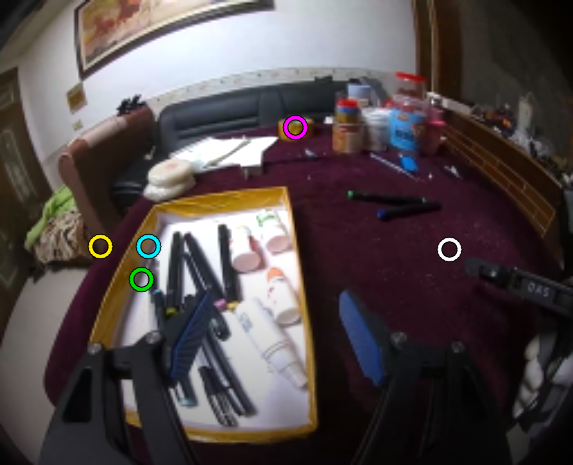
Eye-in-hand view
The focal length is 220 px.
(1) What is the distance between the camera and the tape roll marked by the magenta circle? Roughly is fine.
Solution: Around 0.59 m
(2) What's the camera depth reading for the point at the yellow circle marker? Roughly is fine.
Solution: Around 1.19 m
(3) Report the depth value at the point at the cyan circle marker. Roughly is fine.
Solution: Around 0.31 m
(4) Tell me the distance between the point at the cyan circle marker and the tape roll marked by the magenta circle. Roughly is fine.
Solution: Around 0.51 m
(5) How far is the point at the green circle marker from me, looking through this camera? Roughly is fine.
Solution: Around 0.27 m
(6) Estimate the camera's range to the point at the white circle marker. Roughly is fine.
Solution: Around 0.26 m
